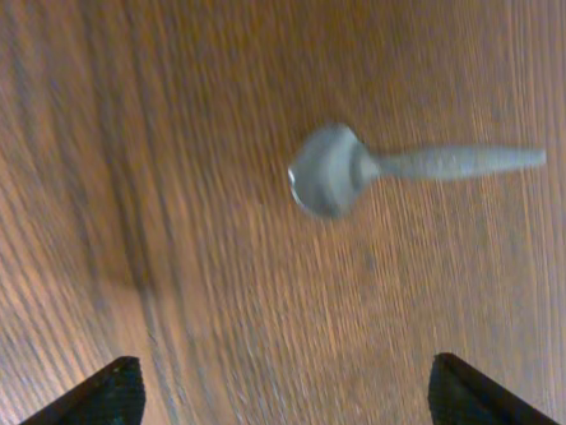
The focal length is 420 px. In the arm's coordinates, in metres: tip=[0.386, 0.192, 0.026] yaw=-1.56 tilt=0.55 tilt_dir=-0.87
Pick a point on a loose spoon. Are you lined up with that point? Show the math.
Loose spoon: pixel (391, 166)
Where the gripper would land: (235, 325)
Offset right in the picture ≈ 0.057 m
Offset up in the picture ≈ 0.049 m
Picture right, in the arm's axes = (cos(yaw), sin(yaw)) = (cos(-1.56), sin(-1.56)) = (0.011, -1.000)
Picture up, in the arm's axes = (-sin(yaw), cos(yaw)) = (1.000, 0.011)
Move = offset right · picture right + offset up · picture up = 0.057 · (0.011, -1.000) + 0.049 · (1.000, 0.011) = (0.050, -0.056) m
Goal = tip + move = (0.386, 0.192) + (0.050, -0.056) = (0.436, 0.136) m
Length of the move = √(0.050² + (-0.056)²) = 0.075 m
Lined up (within 0.02 m)? 0.075 ≥ 0.02, so no
